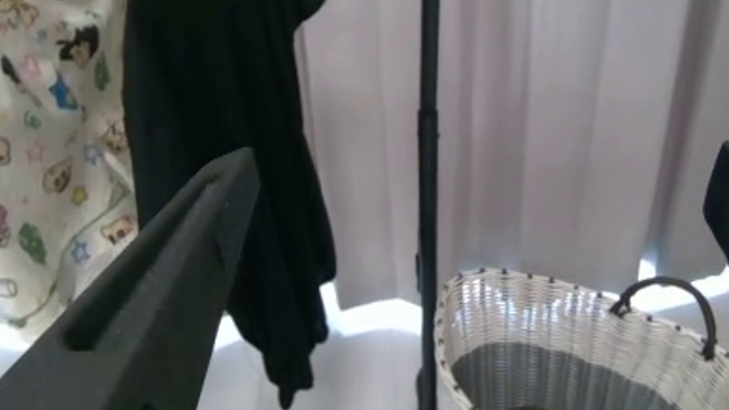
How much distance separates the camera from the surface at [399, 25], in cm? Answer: 103.4 cm
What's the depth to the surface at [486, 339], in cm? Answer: 102.9 cm
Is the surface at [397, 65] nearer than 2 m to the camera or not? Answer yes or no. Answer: Yes
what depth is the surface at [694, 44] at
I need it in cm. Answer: 111.7 cm
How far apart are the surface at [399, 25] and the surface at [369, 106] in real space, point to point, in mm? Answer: 163 mm
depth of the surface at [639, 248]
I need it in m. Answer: 1.379 m
